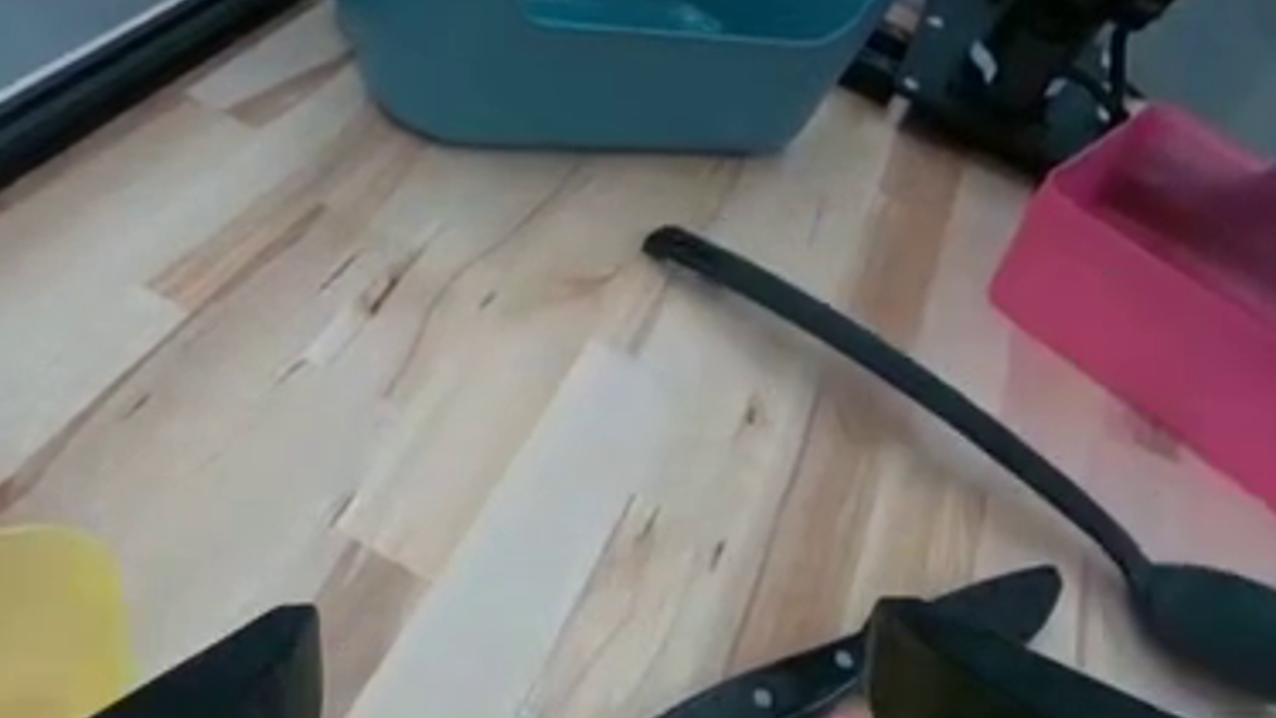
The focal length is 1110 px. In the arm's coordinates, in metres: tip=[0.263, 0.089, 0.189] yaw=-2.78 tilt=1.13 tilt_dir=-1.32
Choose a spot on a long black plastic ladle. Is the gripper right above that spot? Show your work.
Long black plastic ladle: pixel (1226, 621)
Going straight down, the gripper lands: below the picture
Offset right in the picture ≈ 0.302 m
Offset up in the picture ≈ 0.177 m
Picture right, in the arm's axes = (cos(yaw), sin(yaw)) = (cos(-2.78), sin(-2.78)) = (-0.935, -0.354)
Picture up, in the arm's axes = (-sin(yaw), cos(yaw)) = (0.354, -0.935)
Move = offset right * picture right + offset up * picture up = 0.302 * (-0.935, -0.354) + 0.177 * (0.354, -0.935) = (-0.220, -0.272) m
Goal = tip + move = (0.263, 0.089) + (-0.220, -0.272) = (0.043, -0.183) m
Length of the move = sqrt((-0.220)^2 + (-0.272)^2) = 0.350 m
Lined up (within 0.02 m)? 0.350 >= 0.02, so no
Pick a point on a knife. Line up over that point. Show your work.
Knife: pixel (757, 706)
Going straight down, the gripper lands: below the picture
Offset right in the picture ≈ 0.112 m
Offset up in the picture ≈ 0.122 m
Picture right, in the arm's axes = (cos(yaw), sin(yaw)) = (cos(-2.78), sin(-2.78)) = (-0.935, -0.354)
Picture up, in the arm's axes = (-sin(yaw), cos(yaw)) = (0.354, -0.935)
Move = offset right * picture right + offset up * picture up = 0.112 * (-0.935, -0.354) + 0.122 * (0.354, -0.935) = (-0.062, -0.154) m
Goal = tip + move = (0.263, 0.089) + (-0.062, -0.154) = (0.201, -0.065) m
Length of the move = sqrt((-0.062)^2 + (-0.154)^2) = 0.166 m
Lined up before moving (within 0.02 m)? 0.166 >= 0.02, so no
